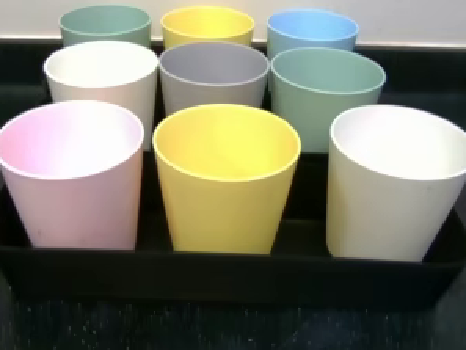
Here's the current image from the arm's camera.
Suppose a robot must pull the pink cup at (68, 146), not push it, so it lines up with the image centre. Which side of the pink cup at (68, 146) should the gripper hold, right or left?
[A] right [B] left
[A] right
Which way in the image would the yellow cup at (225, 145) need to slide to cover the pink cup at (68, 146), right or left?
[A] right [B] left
[B] left
